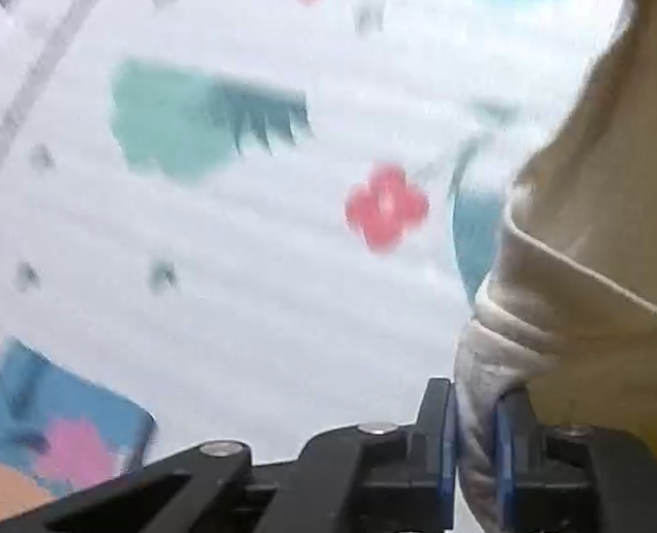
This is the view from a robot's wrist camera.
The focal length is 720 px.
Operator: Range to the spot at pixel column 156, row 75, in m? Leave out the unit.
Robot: 0.611
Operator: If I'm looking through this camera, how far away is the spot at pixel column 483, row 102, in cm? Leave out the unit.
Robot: 49.7
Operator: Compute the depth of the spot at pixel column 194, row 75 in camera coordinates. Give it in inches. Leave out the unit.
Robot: 23.4
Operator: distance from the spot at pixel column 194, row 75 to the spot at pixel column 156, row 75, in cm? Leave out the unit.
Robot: 4.2
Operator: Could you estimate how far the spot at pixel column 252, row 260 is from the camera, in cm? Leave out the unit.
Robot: 51.6
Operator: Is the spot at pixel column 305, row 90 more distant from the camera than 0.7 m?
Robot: No
